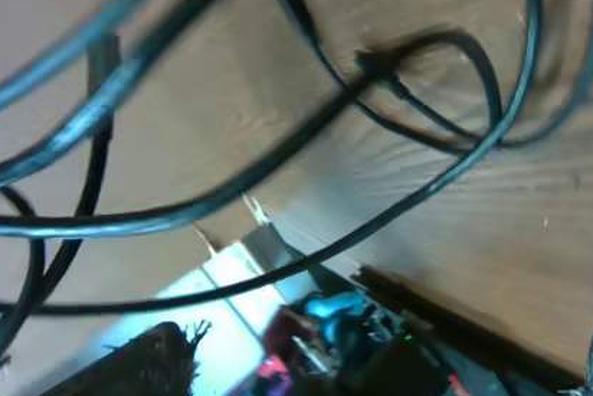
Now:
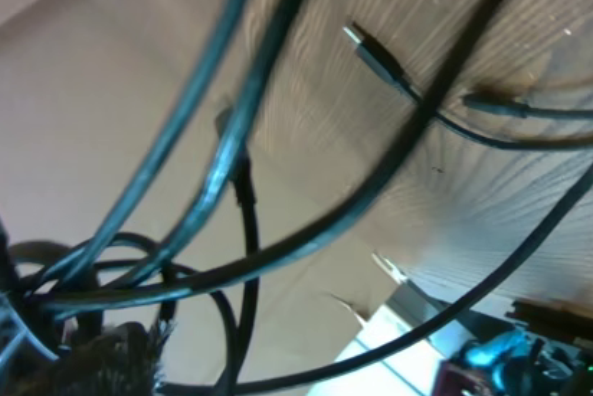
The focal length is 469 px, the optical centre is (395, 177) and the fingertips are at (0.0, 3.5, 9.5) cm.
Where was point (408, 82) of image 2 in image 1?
[317, 38]
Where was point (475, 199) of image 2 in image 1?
[351, 168]
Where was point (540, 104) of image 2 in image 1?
[431, 104]
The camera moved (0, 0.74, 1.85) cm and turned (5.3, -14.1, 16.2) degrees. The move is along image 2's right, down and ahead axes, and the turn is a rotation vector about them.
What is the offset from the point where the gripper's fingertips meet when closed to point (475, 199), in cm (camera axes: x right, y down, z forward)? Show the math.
In image 1: (351, 168)
Lens distortion: small
Without the rotation = (351, 168) rotated by (-5.3, 14.1, -16.2) degrees = (471, 208)
Parallax in y = 208 − 199 = 9 px, too small to triangulate
Depth ≈ 34.3 cm
Right of the camera = (x − centre x) × depth / focal length = (475 − 395) × 34.3 / 469 = 5.9 cm
Down from the camera = (y − centre y) × depth / focal length = (199 − 177) × 34.3 / 469 = 1.6 cm
From the fingertips = (right, down, depth) − fingertips = (5.9, 1.6, 34.3) − (0.0, 3.5, 9.5) = (5.9, -1.9, 24.8) cm
If I closed now, would that point be between the fingertips? no
